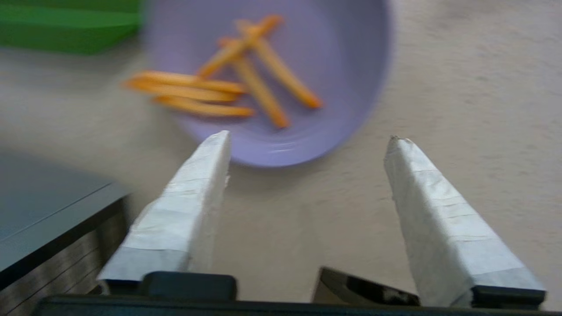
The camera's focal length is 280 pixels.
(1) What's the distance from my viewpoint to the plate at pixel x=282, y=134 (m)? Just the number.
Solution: 0.262
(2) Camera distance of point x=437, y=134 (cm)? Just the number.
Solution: 23.7
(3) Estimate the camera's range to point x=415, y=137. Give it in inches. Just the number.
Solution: 9.6
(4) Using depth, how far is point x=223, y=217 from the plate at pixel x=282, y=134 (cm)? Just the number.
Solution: 12.0
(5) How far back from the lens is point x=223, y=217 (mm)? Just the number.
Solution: 311
